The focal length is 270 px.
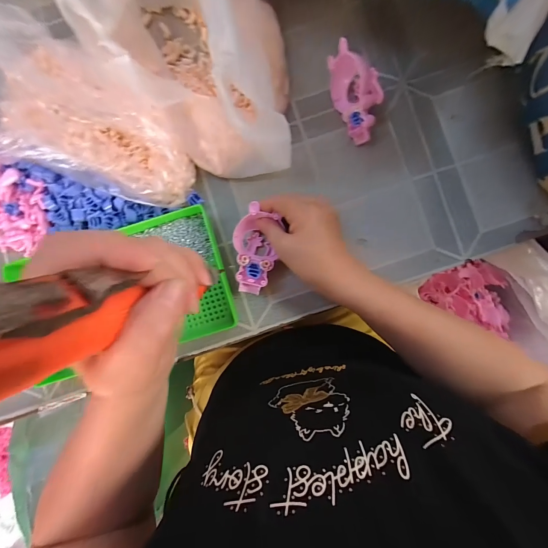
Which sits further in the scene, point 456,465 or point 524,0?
point 524,0

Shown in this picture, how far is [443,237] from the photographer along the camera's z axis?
338mm

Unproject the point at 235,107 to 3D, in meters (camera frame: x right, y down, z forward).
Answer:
(-0.037, -0.162, 0.264)

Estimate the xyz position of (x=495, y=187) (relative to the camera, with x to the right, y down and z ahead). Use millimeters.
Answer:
(271, -106, 331)

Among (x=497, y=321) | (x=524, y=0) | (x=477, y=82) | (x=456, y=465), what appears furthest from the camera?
(x=497, y=321)

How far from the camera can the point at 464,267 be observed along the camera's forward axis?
0.684m

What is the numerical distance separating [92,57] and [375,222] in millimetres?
359

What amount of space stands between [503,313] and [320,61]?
0.778 m

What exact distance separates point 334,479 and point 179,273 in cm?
15.9

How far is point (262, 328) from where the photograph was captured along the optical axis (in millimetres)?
340

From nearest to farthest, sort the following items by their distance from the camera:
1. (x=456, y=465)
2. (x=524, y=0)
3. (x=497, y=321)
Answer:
(x=456, y=465), (x=524, y=0), (x=497, y=321)

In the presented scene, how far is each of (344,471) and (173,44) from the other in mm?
486

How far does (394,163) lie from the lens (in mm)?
345

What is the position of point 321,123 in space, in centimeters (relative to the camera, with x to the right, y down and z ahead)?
(6.1, -19.2, 34.6)

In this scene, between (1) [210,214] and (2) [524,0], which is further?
(1) [210,214]

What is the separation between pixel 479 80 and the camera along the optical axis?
320 millimetres

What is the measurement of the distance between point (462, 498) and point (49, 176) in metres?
0.480

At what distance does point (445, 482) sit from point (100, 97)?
0.436 m

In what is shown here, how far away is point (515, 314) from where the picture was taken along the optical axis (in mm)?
709

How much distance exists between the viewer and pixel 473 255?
336 millimetres

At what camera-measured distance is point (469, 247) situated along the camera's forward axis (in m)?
0.336

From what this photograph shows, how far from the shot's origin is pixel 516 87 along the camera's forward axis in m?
0.311
